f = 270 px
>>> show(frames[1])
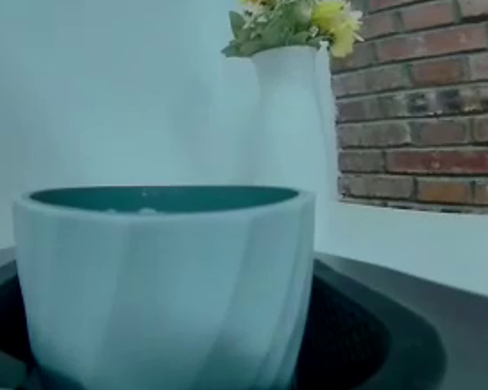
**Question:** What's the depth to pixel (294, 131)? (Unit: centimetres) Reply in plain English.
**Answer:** Approximately 28.7 cm.

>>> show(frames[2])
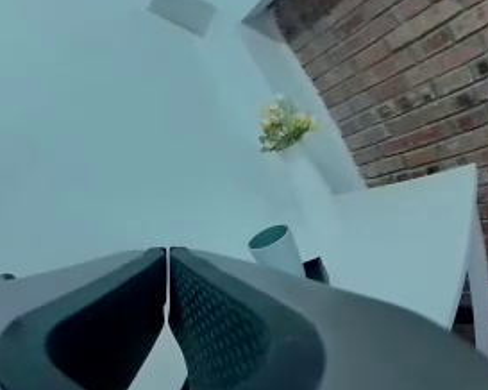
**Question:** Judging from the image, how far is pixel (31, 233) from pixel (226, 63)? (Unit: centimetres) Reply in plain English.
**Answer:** Looks like 78.7 cm.

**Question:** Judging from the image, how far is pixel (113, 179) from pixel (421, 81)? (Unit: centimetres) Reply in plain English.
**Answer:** Straight line: 88.2 cm.

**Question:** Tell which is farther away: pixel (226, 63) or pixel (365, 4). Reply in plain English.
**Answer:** Pixel (226, 63) is the farther one.

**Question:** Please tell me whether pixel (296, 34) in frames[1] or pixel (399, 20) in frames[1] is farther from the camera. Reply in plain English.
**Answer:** The farther one is pixel (399, 20) in frames[1].

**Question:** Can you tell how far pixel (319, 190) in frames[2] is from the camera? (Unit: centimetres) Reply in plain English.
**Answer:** It's 68.1 cm away.

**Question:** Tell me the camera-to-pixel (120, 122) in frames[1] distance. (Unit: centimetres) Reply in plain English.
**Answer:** Close to 38.5 cm.

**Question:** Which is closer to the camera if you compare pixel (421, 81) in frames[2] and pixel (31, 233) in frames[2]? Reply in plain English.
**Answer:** Pixel (31, 233) in frames[2] is nearer the lens.

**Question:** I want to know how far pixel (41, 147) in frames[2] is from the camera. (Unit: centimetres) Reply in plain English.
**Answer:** I'd say 52.5 cm.

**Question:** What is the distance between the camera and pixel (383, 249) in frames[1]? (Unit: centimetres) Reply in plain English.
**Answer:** Maybe 33.7 cm.

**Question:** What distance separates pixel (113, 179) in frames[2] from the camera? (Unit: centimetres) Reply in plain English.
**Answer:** Pixel (113, 179) in frames[2] sits about 63.8 cm away.

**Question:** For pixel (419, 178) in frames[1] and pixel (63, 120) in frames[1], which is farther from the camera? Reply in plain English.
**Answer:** Pixel (419, 178) in frames[1], by depth.

